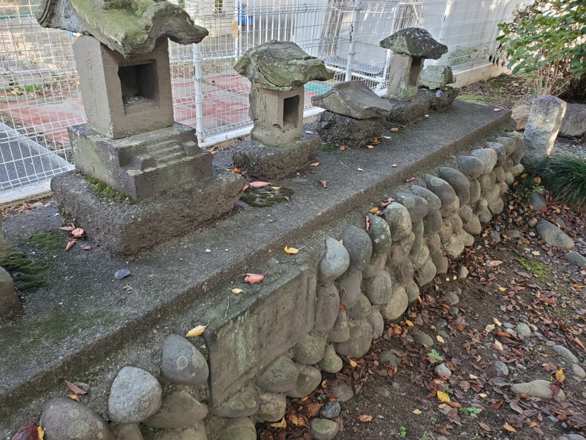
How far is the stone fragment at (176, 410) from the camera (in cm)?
204.9
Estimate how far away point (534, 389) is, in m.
2.947
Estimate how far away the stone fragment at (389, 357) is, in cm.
265.5
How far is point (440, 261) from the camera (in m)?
2.582
